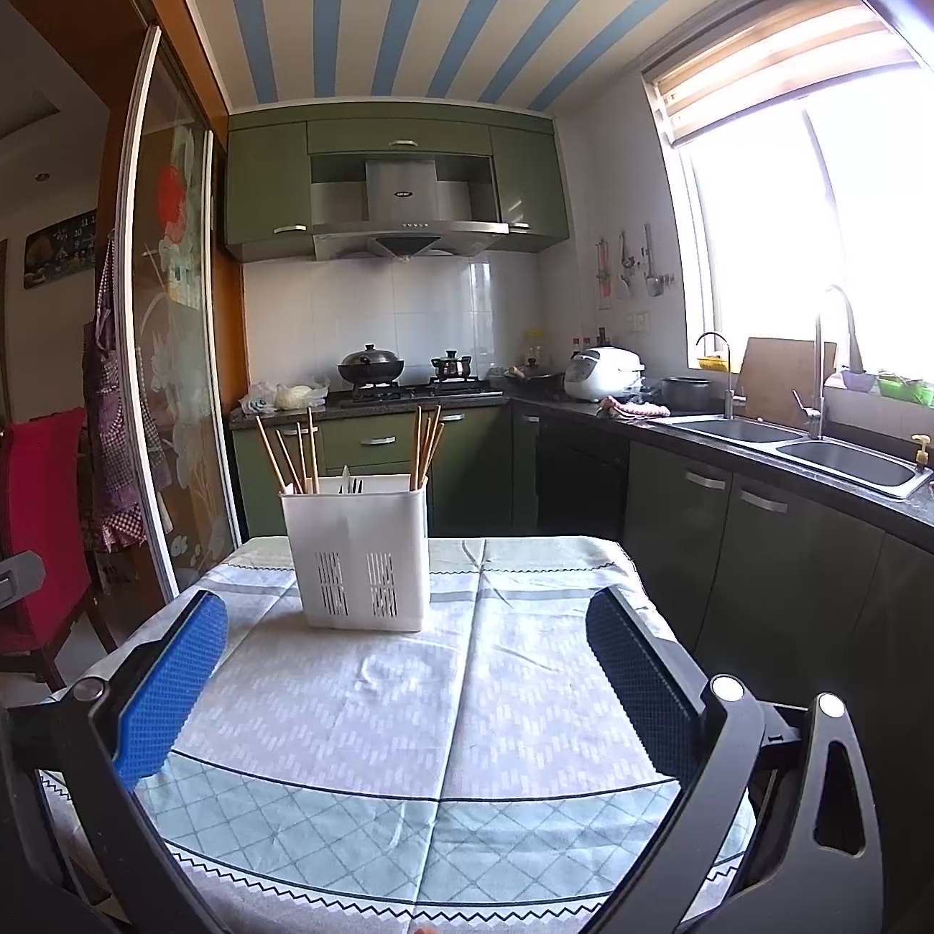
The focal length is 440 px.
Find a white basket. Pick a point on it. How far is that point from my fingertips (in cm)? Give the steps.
Where the fingertips would meet: pixel (405, 596), depth ≈ 12.9 cm
White basket: pixel (359, 549), depth ≈ 43.3 cm
Ahead = object depth − fingertip depth = 43.3 − 12.9 = 30.4 cm
Right of the fingertips ≈ -4.3 cm
Down from the fingertips ≈ 3.8 cm
Distance = √(ahead² + right² + down²) = √(30.4² + (-4.3)² + 3.8²) = 30.9 cm
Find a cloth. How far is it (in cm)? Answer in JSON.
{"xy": [459, 773], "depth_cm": 26.7}
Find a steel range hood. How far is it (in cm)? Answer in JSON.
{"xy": [407, 225], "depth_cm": 185.3}
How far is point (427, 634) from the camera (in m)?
0.449
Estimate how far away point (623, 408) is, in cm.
121.1
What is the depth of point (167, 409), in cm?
119.0
